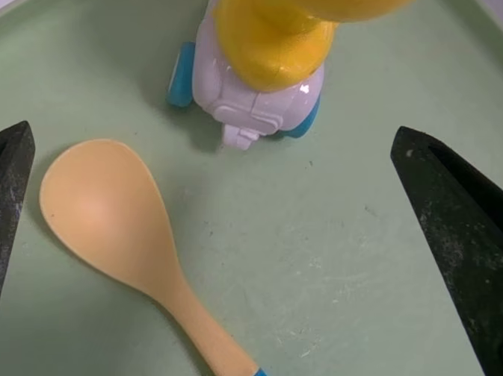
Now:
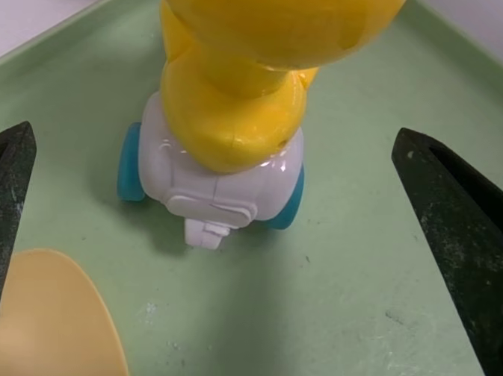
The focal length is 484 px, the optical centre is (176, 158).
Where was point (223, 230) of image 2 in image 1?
[254, 135]
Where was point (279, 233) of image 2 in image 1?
[293, 140]
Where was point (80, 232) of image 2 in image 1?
[133, 128]
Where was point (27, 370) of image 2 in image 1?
[97, 229]
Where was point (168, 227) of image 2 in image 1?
[204, 129]
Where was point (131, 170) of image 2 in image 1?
[183, 82]
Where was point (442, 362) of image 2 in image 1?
[400, 246]
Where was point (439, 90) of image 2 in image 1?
[435, 31]
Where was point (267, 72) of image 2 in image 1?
[312, 18]
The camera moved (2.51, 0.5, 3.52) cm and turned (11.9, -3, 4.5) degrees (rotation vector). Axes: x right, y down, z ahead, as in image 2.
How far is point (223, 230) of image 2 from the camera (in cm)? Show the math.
In image 1: (254, 135)
Lens distortion: small
Corrected for the turn = (254, 135) rotated by (-11.9, 3, -4.5) degrees = (283, 229)
Shift in x = 283 - 223 = 60 px
Pixels from centre = 283 - 176 = 107 px
Depth = (focal length · move right - pixels from centre · move ahead) / shift = (484 · 2.51 - 107 · 3.52) / 60 = (1214.84 - 376.64) / 60 = 838.2 / 60 = 14.0 cm
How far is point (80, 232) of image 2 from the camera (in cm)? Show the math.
In image 1: (133, 128)
Lens distortion: small
Corrected for the turn = (133, 128) rotated by (-11.9, 3, -4.5) degrees = (160, 231)
Shift in x = 160 - 80 = 80 px
Pixels from centre = 160 - 176 = -16 px
Depth = (focal length · move right - pixels from centre · move ahead) / shift = (484 · 2.51 - (-16) · 3.52) / 80 = (1214.84 - (-56.32)) / 80 = 1271.16 / 80 = 15.9 cm
